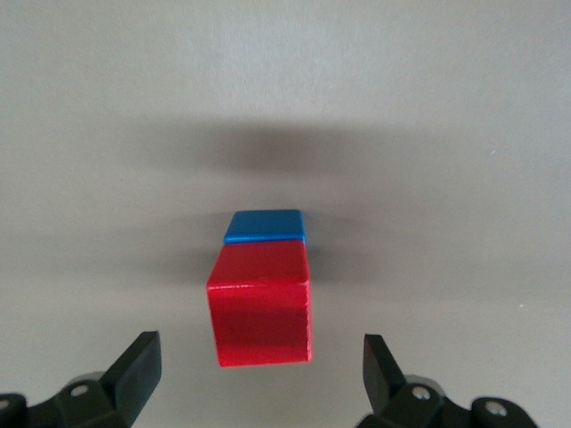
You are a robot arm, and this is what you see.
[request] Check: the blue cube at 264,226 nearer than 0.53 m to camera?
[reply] yes
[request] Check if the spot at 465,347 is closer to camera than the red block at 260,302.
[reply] no
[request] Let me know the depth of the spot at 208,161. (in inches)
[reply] 9.4 in
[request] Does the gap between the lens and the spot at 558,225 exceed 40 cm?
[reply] no
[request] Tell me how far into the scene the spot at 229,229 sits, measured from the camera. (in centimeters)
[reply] 21.7 cm
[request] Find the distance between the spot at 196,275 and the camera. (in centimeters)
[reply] 26.6 cm
